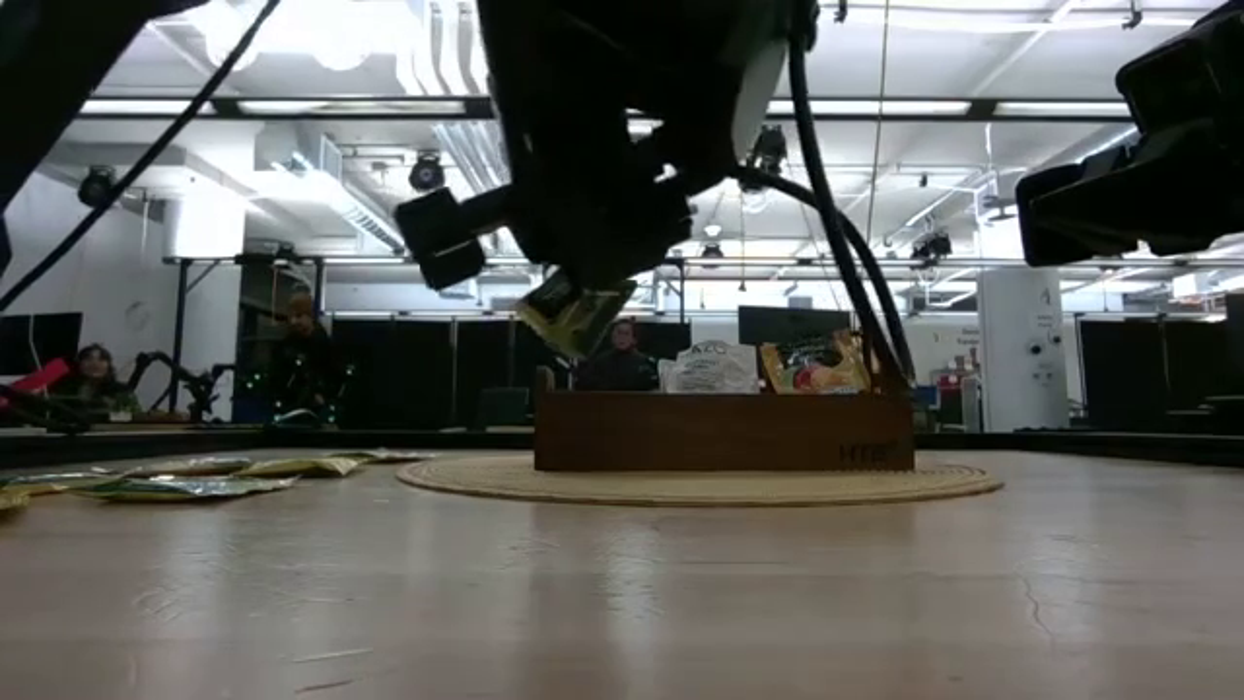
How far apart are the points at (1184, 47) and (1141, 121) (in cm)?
4.5
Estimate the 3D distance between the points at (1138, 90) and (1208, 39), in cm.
4.0
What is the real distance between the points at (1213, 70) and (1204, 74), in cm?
0.6
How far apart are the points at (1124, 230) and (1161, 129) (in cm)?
8.9
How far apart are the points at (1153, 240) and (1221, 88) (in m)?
0.083
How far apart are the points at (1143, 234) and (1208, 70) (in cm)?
9.2
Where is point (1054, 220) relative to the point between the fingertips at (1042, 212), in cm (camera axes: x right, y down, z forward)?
0.3, 0.5, -0.5
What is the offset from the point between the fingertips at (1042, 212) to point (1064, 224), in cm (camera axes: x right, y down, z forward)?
0.8, 0.7, -0.4
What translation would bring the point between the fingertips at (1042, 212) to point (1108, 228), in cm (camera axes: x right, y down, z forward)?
2.9, 0.9, -0.7
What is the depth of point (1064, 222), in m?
0.323
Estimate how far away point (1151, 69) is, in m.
0.346
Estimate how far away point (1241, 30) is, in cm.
31.3
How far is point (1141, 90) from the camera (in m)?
0.356
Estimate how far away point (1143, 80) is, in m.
0.352
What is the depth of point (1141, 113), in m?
0.362
